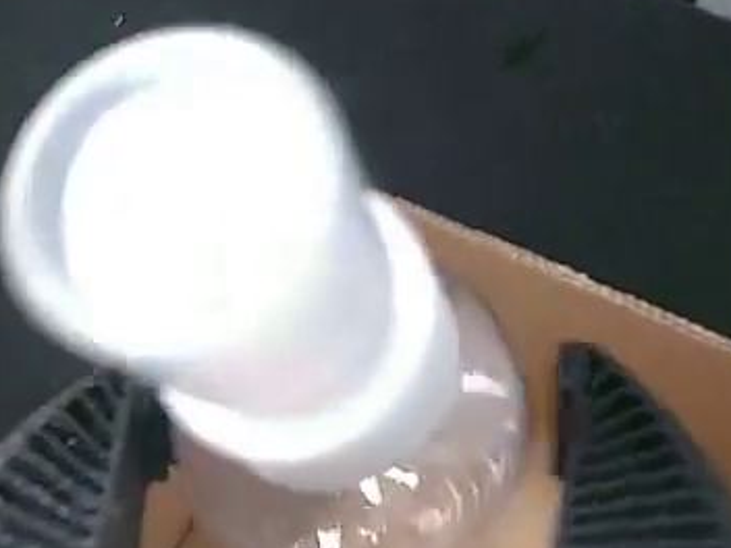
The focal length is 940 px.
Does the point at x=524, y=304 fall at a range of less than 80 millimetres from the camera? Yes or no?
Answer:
No
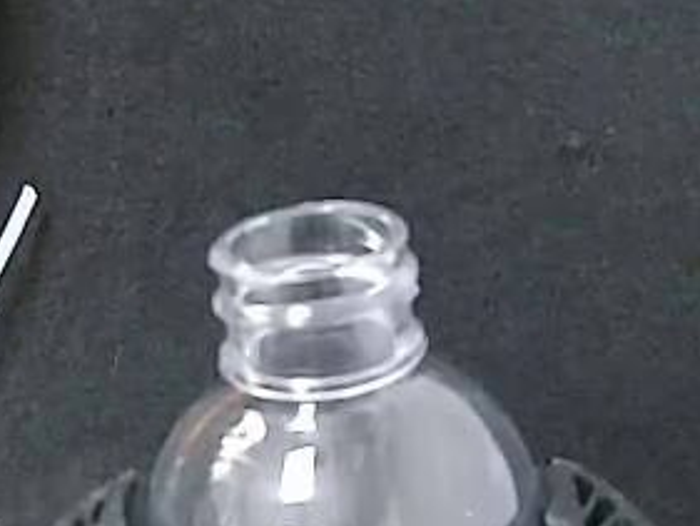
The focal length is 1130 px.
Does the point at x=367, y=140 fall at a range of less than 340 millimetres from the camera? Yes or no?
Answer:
Yes
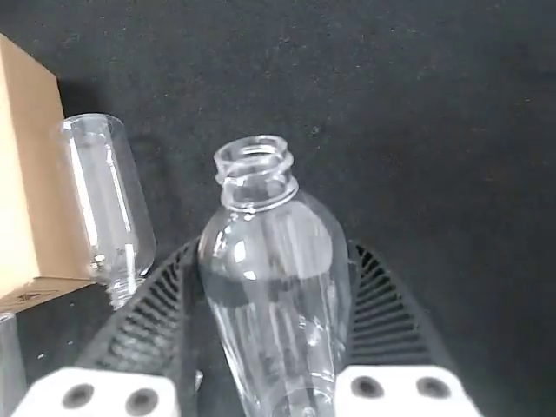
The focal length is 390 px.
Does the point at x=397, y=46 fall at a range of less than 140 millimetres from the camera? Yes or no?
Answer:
No
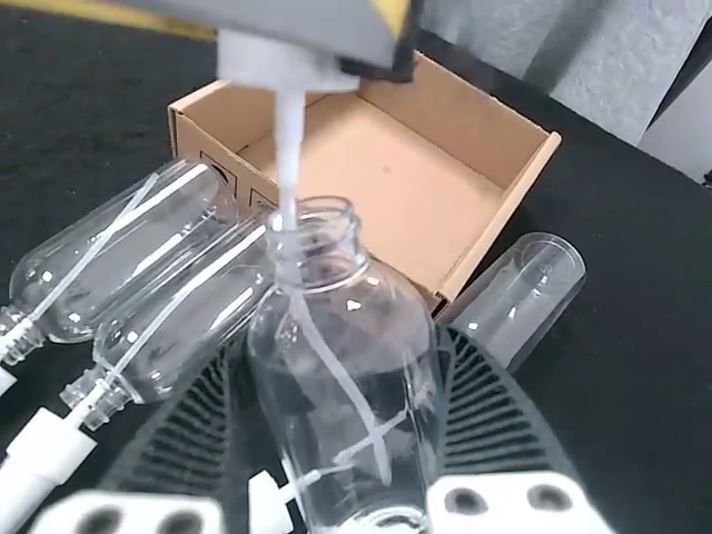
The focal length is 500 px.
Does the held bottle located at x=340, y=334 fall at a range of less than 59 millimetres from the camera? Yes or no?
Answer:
No
